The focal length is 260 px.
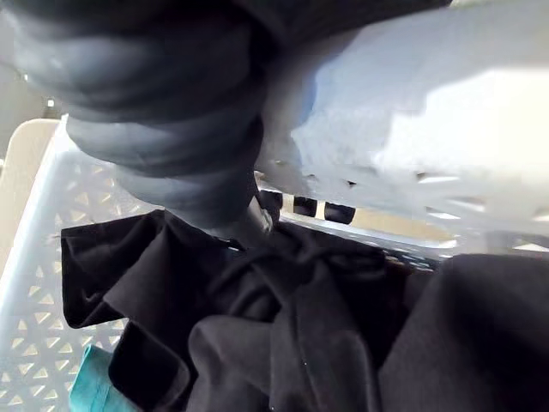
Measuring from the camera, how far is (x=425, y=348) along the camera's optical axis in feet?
0.218

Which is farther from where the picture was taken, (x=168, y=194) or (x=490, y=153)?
(x=168, y=194)

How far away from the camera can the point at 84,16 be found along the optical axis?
0.111ft

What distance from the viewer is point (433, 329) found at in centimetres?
6.7

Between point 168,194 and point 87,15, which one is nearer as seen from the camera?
point 87,15

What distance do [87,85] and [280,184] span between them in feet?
0.197

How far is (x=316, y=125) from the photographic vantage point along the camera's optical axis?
65 millimetres

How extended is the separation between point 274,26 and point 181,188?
42 mm

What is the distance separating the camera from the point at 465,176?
5.0 cm

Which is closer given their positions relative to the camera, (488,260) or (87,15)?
(87,15)

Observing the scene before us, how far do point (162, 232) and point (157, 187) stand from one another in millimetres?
87

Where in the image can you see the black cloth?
(283, 326)

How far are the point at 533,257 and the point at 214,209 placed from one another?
0.285 feet

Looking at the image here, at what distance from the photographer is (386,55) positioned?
0.165ft

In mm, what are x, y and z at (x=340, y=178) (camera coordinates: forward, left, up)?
(72, -20, 10)

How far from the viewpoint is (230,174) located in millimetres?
68

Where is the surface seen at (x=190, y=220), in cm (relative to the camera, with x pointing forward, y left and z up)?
(8.0, 2.4, -0.1)

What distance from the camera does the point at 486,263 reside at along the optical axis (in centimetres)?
6.9
